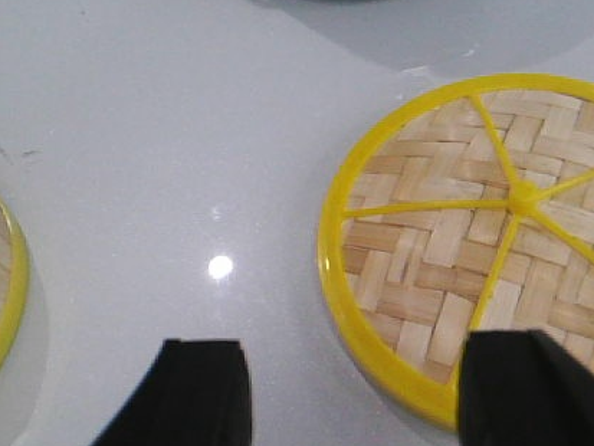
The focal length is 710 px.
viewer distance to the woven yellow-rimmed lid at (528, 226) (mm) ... 354
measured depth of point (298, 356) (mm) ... 384
